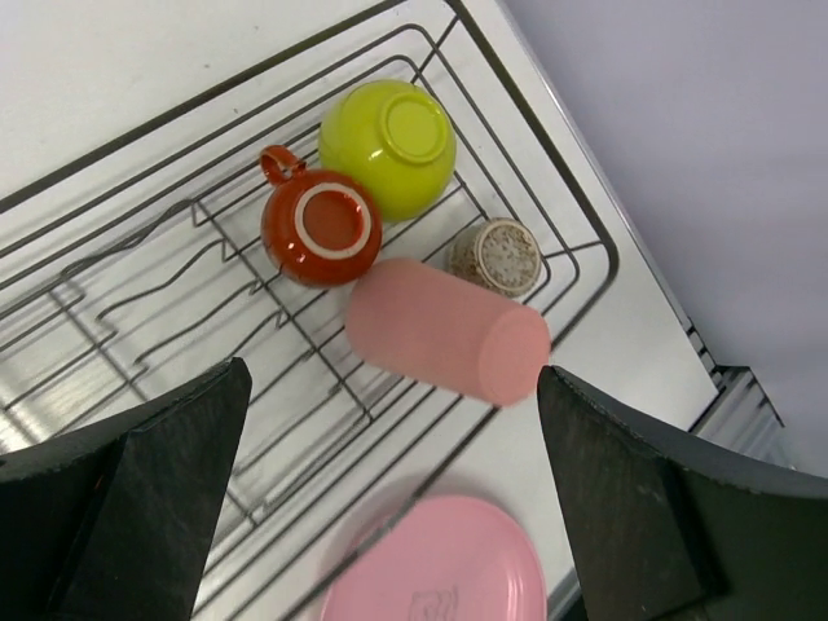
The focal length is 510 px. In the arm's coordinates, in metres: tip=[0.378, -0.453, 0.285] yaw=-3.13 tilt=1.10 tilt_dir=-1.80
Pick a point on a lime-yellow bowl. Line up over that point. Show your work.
Lime-yellow bowl: pixel (386, 135)
Where the gripper would land: (265, 387)
Error right in the image ~ 0.060 m
Error up in the image ~ 0.173 m
Image right, in the arm's axes = (cos(yaw), sin(yaw)) = (cos(-3.13), sin(-3.13)) = (-1.000, -0.012)
Image up, in the arm's axes = (-sin(yaw), cos(yaw)) = (0.012, -1.000)
Move = error right * image right + error up * image up = 0.060 * (-1.000, -0.012) + 0.173 * (0.012, -1.000) = (-0.058, -0.174) m
New position = tip + move = (0.378, -0.453) + (-0.058, -0.174) = (0.320, -0.627) m
Length of the move = sqrt((-0.058)**2 + (-0.174)**2) = 0.183 m
Lined up already (within 0.02 m)? 0.183 >= 0.02, so no
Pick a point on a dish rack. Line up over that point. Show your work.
Dish rack: pixel (139, 277)
Where the gripper would land: (265, 387)
Error right in the image ~ -0.091 m
Error up in the image ~ 0.074 m
Image right, in the arm's axes = (cos(yaw), sin(yaw)) = (cos(-3.13), sin(-3.13)) = (-1.000, -0.012)
Image up, in the arm's axes = (-sin(yaw), cos(yaw)) = (0.012, -1.000)
Move = error right * image right + error up * image up = -0.091 * (-1.000, -0.012) + 0.074 * (0.012, -1.000) = (0.092, -0.073) m
New position = tip + move = (0.378, -0.453) + (0.092, -0.073) = (0.470, -0.526) m
Length of the move = sqrt(0.092**2 + (-0.073)**2) = 0.117 m
Lined up already (within 0.02 m)? 0.117 >= 0.02, so no
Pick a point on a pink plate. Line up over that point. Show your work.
Pink plate: pixel (458, 562)
Where the gripper would land: (265, 387)
Error right in the image ~ 0.166 m
Error up in the image ~ -0.144 m
Image right, in the arm's axes = (cos(yaw), sin(yaw)) = (cos(-3.13), sin(-3.13)) = (-1.000, -0.012)
Image up, in the arm's axes = (-sin(yaw), cos(yaw)) = (0.012, -1.000)
Move = error right * image right + error up * image up = 0.166 * (-1.000, -0.012) + (-0.144) * (0.012, -1.000) = (-0.168, 0.142) m
New position = tip + move = (0.378, -0.453) + (-0.168, 0.142) = (0.210, -0.311) m
Length of the move = sqrt((-0.168)**2 + 0.142**2) = 0.220 m
Lined up already (within 0.02 m)? 0.220 >= 0.02, so no
